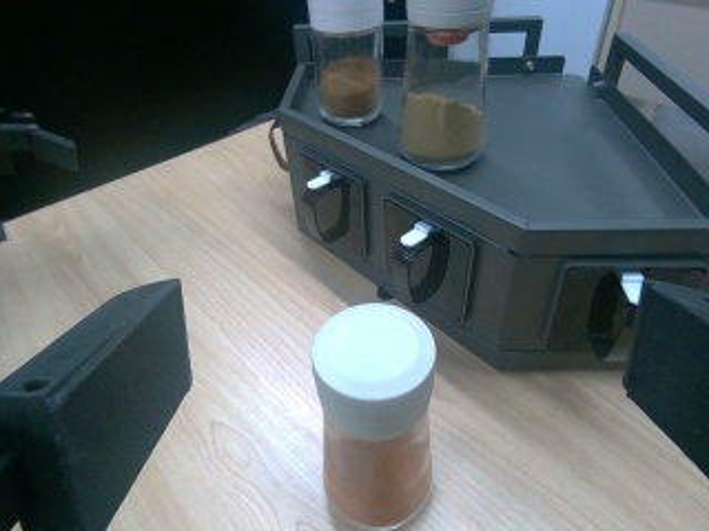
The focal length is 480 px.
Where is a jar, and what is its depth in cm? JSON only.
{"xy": [373, 432], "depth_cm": 22.6}
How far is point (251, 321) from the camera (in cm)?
43.9
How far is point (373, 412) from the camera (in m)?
0.214
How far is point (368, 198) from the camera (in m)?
0.392
